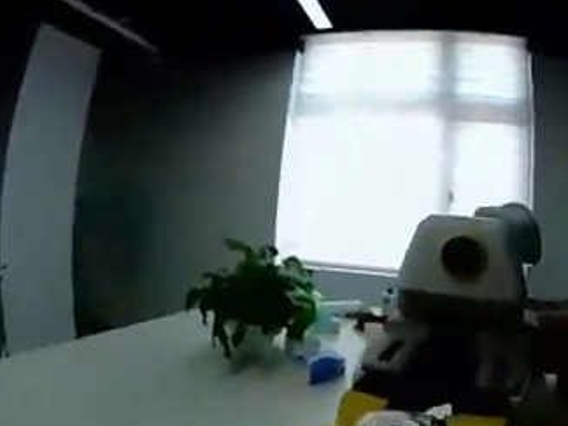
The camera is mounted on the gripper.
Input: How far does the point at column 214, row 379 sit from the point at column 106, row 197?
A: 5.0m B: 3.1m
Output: B: 3.1m
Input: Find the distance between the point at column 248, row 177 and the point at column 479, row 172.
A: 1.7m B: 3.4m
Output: A: 1.7m
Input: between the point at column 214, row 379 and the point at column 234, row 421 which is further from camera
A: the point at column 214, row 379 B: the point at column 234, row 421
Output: A: the point at column 214, row 379
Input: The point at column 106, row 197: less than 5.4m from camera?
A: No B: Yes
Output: B: Yes
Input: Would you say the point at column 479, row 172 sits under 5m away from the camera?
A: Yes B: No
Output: A: Yes
